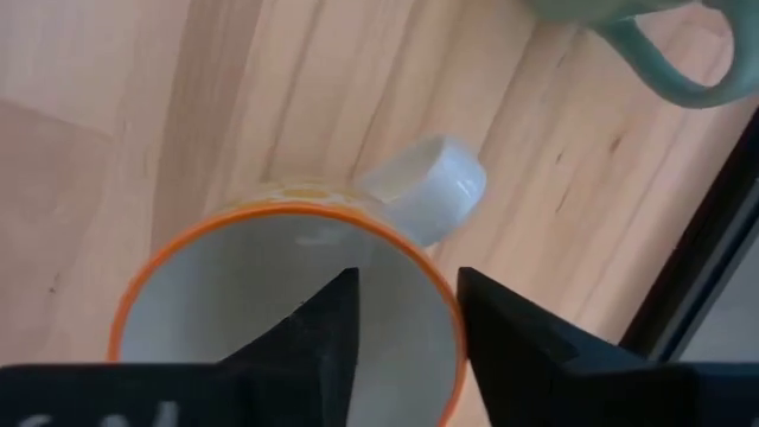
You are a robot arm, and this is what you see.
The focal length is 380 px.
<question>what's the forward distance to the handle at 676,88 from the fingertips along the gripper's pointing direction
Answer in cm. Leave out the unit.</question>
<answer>3.9</answer>
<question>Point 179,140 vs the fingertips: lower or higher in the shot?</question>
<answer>higher</answer>
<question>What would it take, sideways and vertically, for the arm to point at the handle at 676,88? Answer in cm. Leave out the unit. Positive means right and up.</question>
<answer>[9.2, 5.1]</answer>
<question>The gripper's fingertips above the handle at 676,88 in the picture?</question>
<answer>no</answer>
